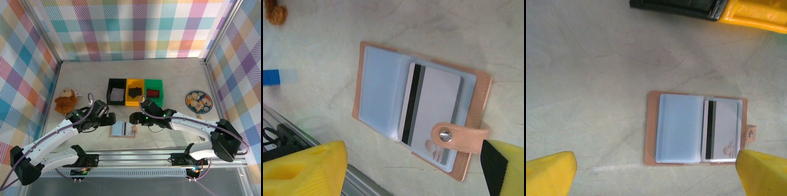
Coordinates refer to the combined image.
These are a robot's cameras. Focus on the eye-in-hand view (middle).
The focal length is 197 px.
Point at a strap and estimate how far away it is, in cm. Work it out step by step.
Location: (461, 135)
Opposite edges: (457, 151), (460, 125)
Size in pixels = √((460 - 457)² + (151 - 125)²) = 26 px
Physical size ≈ 2.1 cm
Depth = focal length × physical size / size in pixels = 197 × 2.1 / 26 = 15.9 cm
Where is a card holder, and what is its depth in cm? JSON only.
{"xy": [418, 108], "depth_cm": 19.4}
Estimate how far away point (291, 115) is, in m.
0.397
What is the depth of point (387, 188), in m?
0.246
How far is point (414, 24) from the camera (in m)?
0.202
